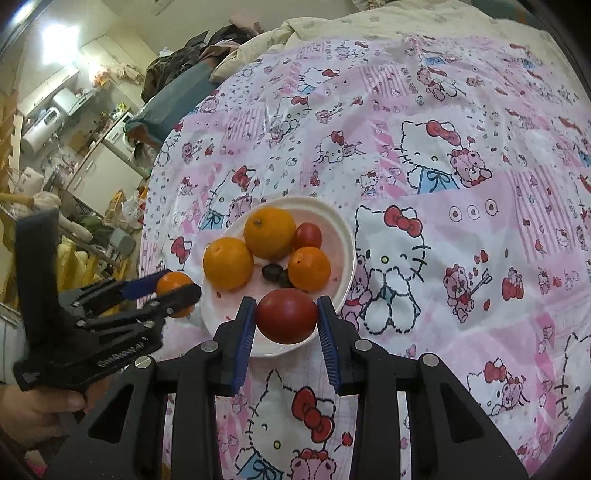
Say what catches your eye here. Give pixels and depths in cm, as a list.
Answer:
- patterned tablecloth [461,155]: 19.8 cm

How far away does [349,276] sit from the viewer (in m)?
0.20

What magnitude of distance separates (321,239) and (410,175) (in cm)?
13.2

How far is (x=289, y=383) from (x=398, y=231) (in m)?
0.18

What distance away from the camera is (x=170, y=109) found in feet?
1.51

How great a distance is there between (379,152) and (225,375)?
303 mm

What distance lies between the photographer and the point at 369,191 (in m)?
0.25

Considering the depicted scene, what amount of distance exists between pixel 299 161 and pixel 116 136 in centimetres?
274.7

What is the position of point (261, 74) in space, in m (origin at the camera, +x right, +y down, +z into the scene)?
(-0.071, -0.495, 0.519)

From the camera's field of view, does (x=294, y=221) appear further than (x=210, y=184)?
No

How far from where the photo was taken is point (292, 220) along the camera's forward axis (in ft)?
0.86

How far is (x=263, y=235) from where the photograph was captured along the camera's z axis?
249mm

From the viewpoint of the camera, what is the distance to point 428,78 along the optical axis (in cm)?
24.2

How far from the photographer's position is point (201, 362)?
66 mm

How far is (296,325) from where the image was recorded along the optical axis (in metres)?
0.11

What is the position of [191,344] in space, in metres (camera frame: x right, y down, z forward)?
(-0.124, 0.129, 0.262)

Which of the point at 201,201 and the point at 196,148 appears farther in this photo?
the point at 196,148

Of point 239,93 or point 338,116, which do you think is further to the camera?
point 239,93
